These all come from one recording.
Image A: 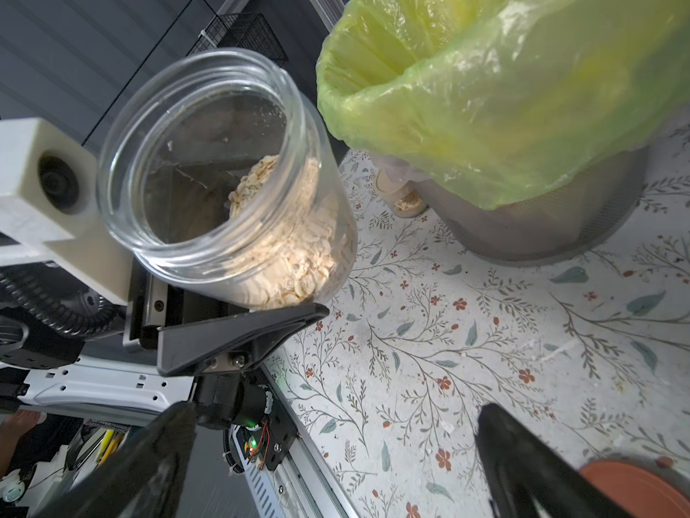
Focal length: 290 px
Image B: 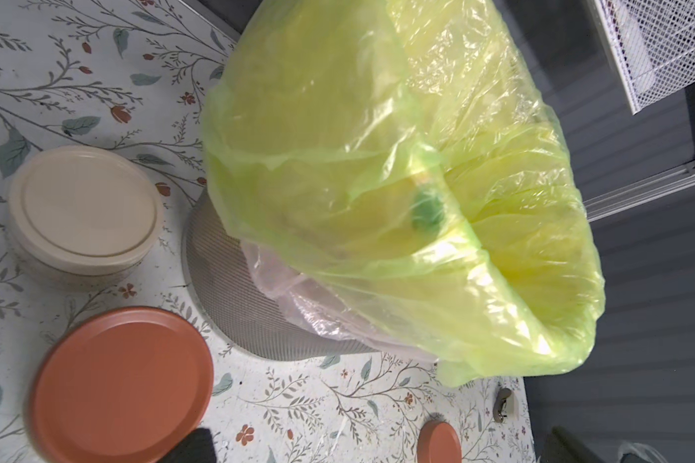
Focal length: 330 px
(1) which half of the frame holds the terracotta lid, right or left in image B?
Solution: left
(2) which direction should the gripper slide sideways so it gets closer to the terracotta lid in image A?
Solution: right
